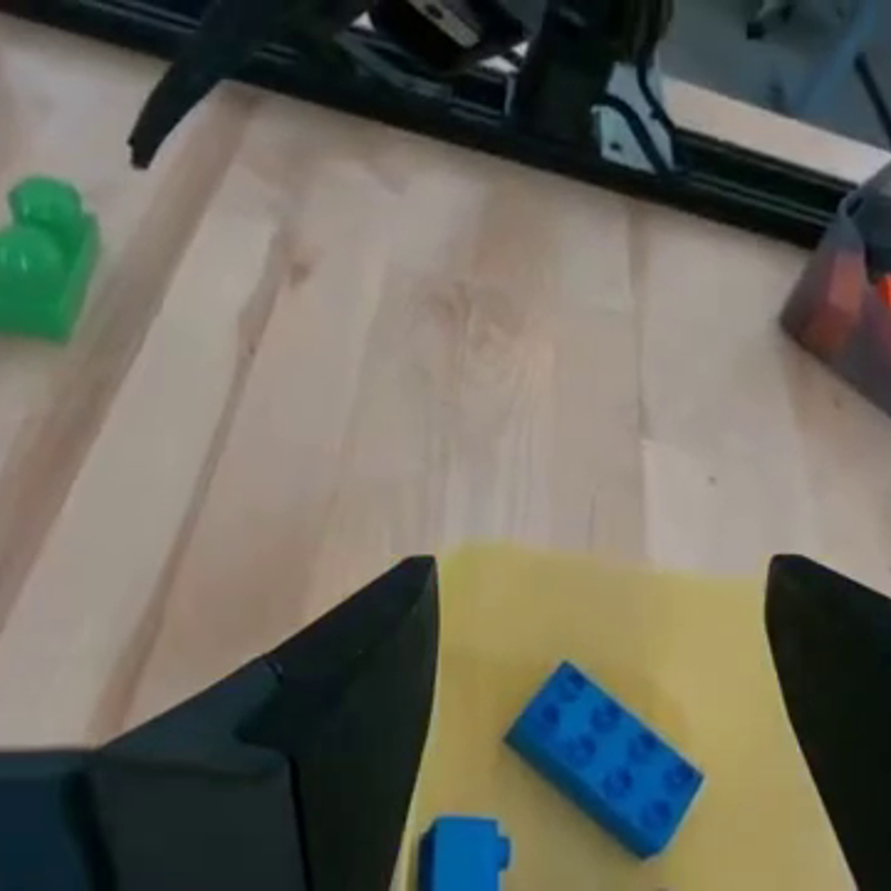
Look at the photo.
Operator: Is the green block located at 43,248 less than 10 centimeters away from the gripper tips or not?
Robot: no
